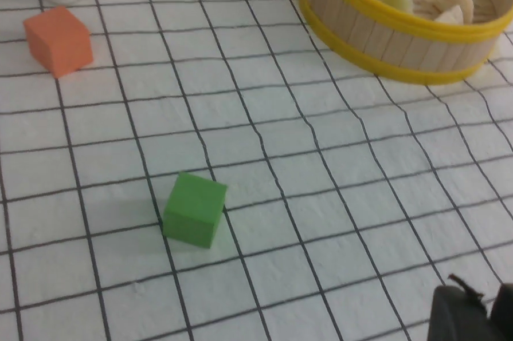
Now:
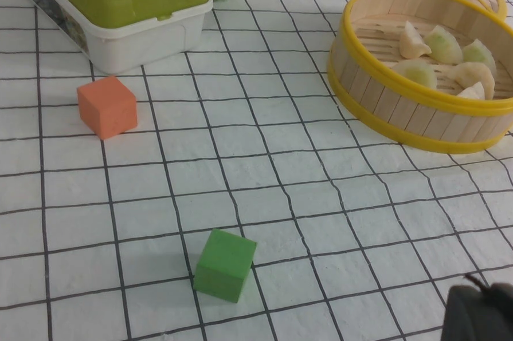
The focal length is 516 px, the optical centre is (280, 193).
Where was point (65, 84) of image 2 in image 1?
[11, 18]
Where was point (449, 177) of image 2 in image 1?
[426, 110]
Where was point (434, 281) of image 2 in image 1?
[411, 219]
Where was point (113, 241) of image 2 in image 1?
[75, 187]
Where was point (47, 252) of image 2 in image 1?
[5, 201]
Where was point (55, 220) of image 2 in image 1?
[12, 167]
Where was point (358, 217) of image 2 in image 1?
[333, 155]
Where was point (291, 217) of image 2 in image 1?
[263, 157]
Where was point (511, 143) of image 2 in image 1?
[490, 72]
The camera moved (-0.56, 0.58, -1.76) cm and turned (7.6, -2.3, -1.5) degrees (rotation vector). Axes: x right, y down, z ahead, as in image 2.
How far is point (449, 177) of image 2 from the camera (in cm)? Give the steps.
In image 1: (426, 110)
Lens distortion: small
Corrected for the turn = (426, 110) rotated by (-7.6, 2.3, 1.5) degrees = (448, 183)
Shift in y = 183 - 177 = 6 px, too small to triangulate
Depth ≈ 53.0 cm
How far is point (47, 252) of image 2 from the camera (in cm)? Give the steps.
In image 1: (5, 201)
Lens distortion: small
Corrected for the turn = (5, 201) rotated by (-7.6, 2.3, 1.5) degrees = (28, 262)
Shift in x = 28 - 47 = -19 px
Pixels from centre = 28 - 280 = -252 px
Depth = (focal length * move right - pixels from centre * move ahead) / shift = (516 * (-0.56) - (-252) * (-1.76)) / (-19) = (-288.96 - 443.52) / (-19) = -732.48 / (-19) = 38.6 cm
